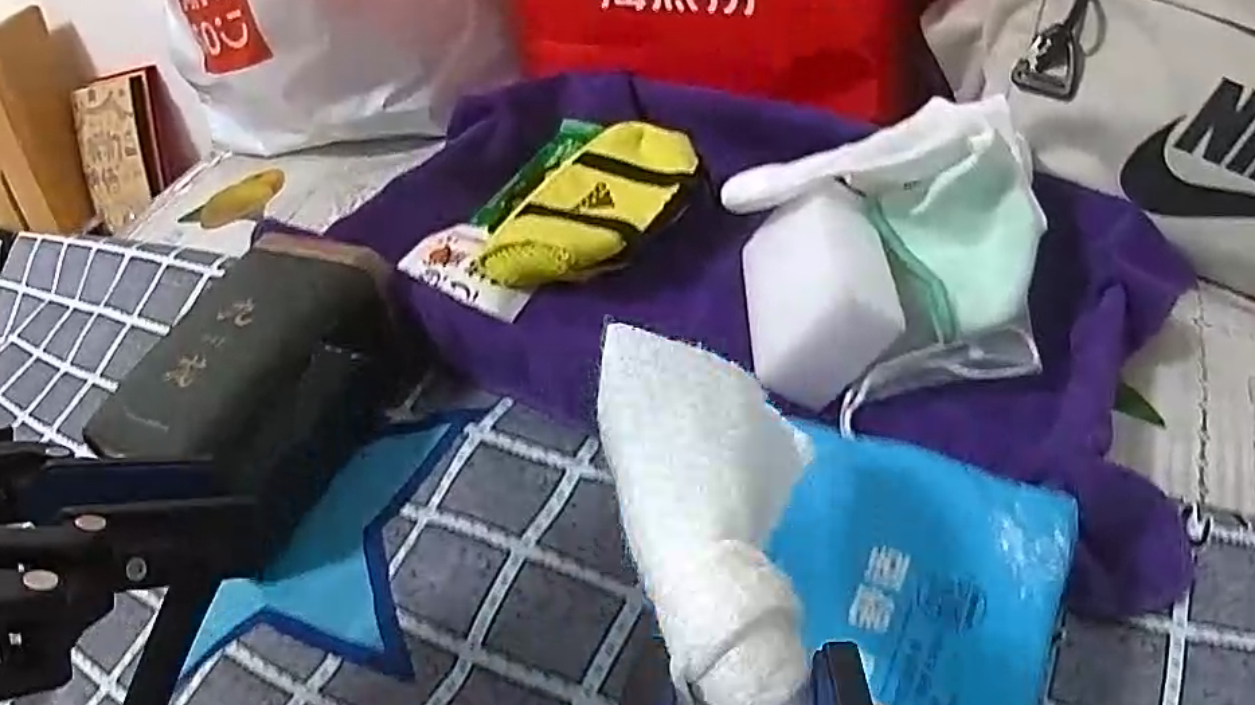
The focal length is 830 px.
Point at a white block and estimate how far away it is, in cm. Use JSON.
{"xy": [821, 294], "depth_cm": 27.7}
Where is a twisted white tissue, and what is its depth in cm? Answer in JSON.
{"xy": [702, 458], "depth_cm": 13.5}
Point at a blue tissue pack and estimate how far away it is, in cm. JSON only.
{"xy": [911, 556], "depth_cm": 19.6}
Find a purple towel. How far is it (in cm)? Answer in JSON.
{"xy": [1113, 277], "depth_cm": 30.7}
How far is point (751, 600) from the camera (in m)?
0.11
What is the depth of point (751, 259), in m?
0.33
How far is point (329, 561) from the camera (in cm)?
27.0
